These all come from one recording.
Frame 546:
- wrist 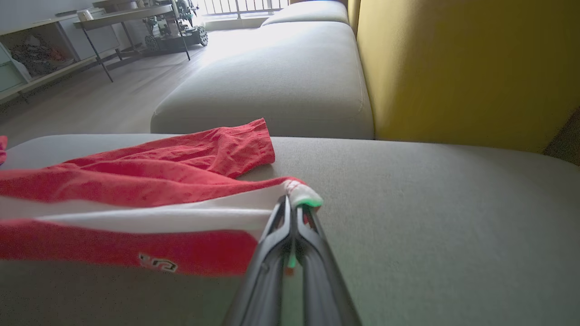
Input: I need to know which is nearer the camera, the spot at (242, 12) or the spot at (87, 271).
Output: The spot at (87, 271).
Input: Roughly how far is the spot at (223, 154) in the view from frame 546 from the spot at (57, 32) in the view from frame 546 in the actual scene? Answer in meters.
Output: Approximately 2.495 m.
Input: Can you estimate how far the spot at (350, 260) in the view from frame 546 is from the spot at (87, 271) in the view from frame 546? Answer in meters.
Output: Approximately 0.238 m.
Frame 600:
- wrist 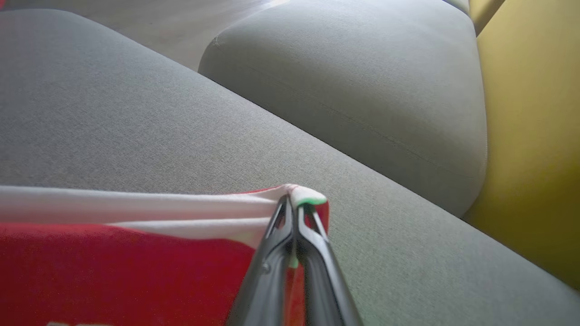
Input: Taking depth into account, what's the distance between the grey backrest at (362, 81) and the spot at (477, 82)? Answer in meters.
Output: Approximately 0.339 m.
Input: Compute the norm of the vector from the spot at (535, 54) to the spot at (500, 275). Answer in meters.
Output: Approximately 0.452 m.
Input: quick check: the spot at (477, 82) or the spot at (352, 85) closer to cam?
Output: The spot at (352, 85).
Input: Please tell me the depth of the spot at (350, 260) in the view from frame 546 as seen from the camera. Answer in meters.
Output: Approximately 0.194 m.
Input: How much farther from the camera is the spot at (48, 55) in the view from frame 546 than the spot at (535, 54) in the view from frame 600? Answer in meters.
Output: 1.335 m.
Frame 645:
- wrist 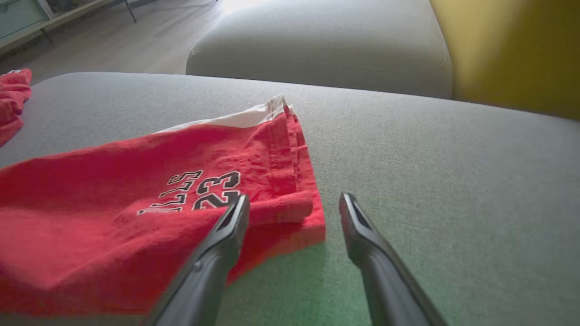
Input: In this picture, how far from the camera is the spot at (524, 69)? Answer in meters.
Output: Approximately 0.289 m.
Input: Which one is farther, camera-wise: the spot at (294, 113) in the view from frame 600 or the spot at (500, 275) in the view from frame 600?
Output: The spot at (294, 113) in the view from frame 600.
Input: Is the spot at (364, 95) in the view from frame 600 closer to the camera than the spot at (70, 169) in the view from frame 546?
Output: No.
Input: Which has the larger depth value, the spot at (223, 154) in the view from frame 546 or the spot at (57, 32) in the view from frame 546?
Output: The spot at (57, 32) in the view from frame 546.
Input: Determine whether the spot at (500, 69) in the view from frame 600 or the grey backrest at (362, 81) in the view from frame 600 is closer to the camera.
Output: The grey backrest at (362, 81) in the view from frame 600.
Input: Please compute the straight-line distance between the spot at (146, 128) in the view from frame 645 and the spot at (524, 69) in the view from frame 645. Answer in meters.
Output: Approximately 0.489 m.
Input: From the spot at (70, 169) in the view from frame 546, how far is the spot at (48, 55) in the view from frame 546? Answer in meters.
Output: Approximately 2.462 m.
